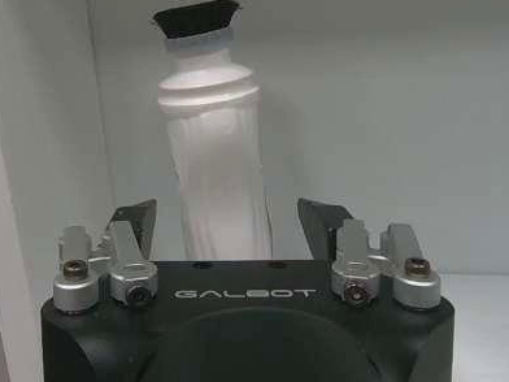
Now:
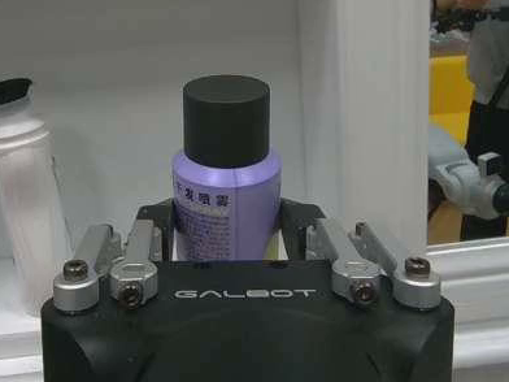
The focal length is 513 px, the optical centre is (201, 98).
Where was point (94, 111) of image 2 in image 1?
[308, 69]
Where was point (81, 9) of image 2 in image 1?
out of view
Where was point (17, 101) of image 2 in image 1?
[215, 33]
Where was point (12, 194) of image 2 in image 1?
[197, 180]
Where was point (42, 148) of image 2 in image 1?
[247, 111]
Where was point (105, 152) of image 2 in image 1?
[319, 133]
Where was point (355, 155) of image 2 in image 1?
out of view
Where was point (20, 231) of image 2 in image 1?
[204, 241]
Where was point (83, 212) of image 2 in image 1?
[278, 217]
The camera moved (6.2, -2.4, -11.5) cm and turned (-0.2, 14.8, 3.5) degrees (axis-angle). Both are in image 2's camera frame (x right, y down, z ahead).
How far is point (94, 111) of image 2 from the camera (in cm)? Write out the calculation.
Match in image 1: (308, 69)
Lens distortion: small
Corrected for the turn = (308, 69) rotated by (0.2, -14.8, -3.5) degrees = (172, 65)
Parallax in x = 172 - 94 = 78 px
Pixels from centre = 172 - 201 = -29 px
Depth = (focal length * move right - pixels from centre * move ahead) / parallax = (513 * 6.2 - (-29) * (-11.5)) / 78 = (3180.6 - 333.5) / 78 = 2847.1 / 78 = 36.5 cm
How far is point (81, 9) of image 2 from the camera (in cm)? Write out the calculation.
Match in image 1: out of view, so can't triangulate
Depth by eye ~ 34.7 cm
